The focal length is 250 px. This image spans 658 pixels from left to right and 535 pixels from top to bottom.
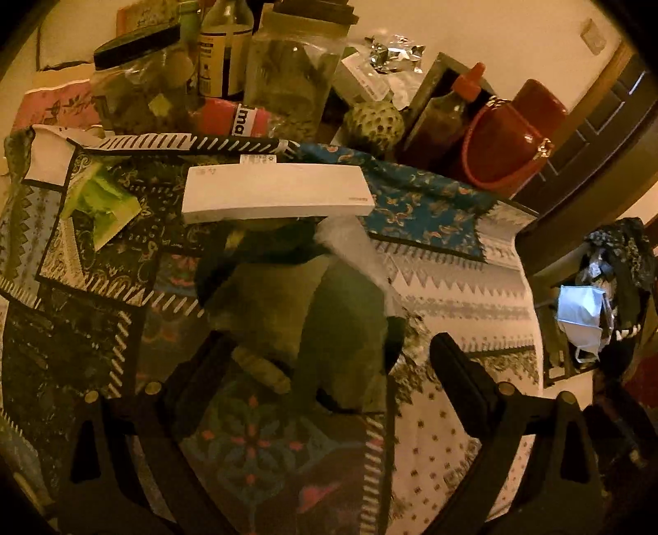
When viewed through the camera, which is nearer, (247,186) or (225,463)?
(225,463)

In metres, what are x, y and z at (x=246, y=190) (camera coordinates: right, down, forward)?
(-0.064, -0.059, 0.186)

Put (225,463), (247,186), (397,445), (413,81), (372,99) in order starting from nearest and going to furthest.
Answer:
(225,463)
(397,445)
(247,186)
(372,99)
(413,81)

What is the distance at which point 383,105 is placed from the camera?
23.7cm

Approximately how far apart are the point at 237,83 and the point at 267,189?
21.1cm

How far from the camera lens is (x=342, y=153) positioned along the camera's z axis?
9.27 inches

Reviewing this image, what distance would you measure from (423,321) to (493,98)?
0.268 metres

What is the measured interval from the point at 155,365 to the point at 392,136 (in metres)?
0.298

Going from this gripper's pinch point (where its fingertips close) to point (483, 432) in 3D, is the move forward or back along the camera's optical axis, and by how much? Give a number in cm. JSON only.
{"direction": "back", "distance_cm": 7.2}

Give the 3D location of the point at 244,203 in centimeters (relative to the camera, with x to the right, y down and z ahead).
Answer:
(-6.3, -4.7, 18.0)

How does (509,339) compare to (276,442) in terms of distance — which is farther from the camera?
(509,339)

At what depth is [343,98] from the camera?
0.253 metres

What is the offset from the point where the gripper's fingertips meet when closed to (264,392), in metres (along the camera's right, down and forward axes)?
(-0.045, 0.054, 0.028)

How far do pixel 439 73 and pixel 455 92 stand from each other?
58 mm

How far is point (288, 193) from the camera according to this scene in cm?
19.3

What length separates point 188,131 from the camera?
7.86 inches

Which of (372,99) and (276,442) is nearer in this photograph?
(276,442)

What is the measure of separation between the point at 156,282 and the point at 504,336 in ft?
1.114

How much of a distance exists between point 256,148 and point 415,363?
234 mm

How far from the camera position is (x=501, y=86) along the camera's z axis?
1.120ft

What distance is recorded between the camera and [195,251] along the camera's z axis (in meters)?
0.194

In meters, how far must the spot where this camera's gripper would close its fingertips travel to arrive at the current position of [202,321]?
0.104

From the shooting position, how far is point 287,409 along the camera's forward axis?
156 millimetres

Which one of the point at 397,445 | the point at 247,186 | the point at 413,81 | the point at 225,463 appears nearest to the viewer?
the point at 225,463

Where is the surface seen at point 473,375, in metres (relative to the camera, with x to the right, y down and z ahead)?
(0.054, 0.041, 0.077)

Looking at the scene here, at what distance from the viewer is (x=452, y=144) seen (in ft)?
0.817

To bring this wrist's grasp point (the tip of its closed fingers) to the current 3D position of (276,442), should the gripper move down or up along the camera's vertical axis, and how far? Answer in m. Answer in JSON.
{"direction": "down", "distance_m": 0.088}
